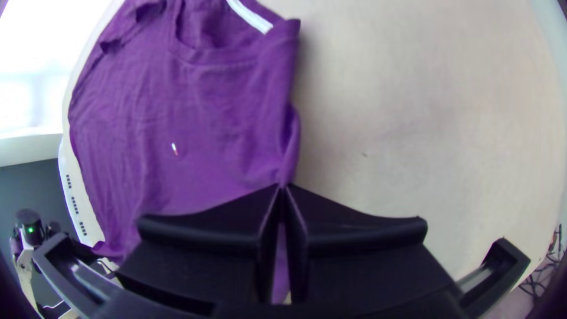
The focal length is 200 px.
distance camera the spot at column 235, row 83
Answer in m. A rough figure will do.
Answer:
0.15
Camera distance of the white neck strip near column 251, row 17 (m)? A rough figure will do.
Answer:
0.14
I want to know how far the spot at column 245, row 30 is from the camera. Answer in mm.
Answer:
148
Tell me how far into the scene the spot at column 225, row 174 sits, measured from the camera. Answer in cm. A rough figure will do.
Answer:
16
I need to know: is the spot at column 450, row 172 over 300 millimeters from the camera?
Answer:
Nope.
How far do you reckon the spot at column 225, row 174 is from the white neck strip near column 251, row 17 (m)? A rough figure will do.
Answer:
0.13
